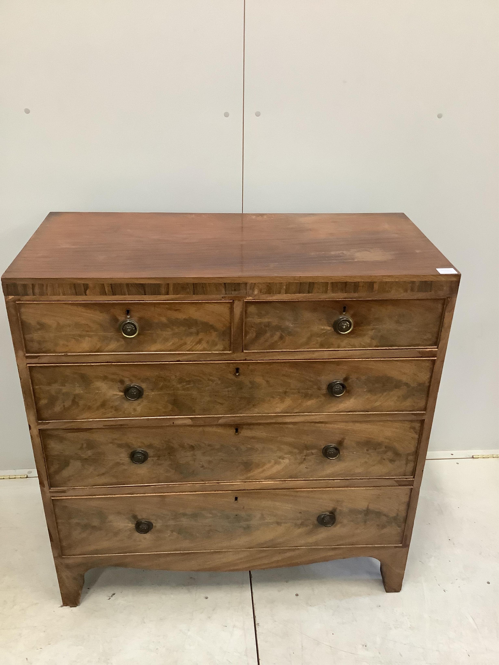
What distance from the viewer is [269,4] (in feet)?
5.61

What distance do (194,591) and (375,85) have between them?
5.52 feet

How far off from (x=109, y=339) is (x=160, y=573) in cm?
93

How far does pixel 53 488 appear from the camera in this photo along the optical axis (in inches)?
65.3

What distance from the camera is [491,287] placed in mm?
2180

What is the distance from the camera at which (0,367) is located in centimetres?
217

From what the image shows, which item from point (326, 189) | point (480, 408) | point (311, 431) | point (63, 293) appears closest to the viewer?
point (63, 293)

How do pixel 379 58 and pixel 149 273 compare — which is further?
pixel 379 58

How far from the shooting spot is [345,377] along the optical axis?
1.58 metres

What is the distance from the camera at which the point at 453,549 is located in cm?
209

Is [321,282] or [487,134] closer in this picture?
[321,282]

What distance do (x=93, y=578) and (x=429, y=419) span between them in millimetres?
1193

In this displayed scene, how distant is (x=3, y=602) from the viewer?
1.86 m

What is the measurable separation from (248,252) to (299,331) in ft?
0.81

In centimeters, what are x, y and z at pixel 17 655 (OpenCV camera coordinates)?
(-66, 92, 171)

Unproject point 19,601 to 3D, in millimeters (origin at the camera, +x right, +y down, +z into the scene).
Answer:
(-714, 836, 1867)

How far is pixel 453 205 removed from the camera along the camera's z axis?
80.2 inches

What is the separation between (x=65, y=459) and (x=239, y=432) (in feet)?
1.56

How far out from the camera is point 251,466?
5.52 feet

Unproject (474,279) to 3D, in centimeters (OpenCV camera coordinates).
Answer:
(81, -19, 216)

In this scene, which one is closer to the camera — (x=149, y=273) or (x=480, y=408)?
(x=149, y=273)

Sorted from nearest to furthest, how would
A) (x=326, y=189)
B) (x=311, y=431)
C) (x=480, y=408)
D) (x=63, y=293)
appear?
1. (x=63, y=293)
2. (x=311, y=431)
3. (x=326, y=189)
4. (x=480, y=408)

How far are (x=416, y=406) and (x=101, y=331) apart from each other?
0.86 metres
